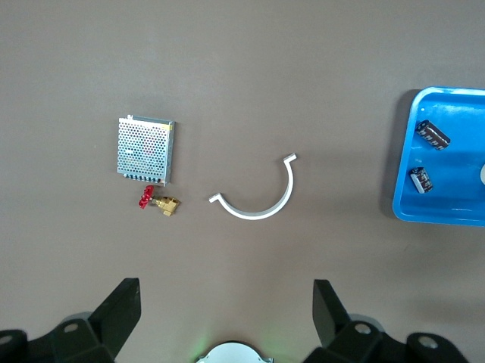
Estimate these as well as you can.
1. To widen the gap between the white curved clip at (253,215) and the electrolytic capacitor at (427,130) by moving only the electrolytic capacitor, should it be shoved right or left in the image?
Right.
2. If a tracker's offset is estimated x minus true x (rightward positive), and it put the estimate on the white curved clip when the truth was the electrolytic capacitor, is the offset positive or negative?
Negative.
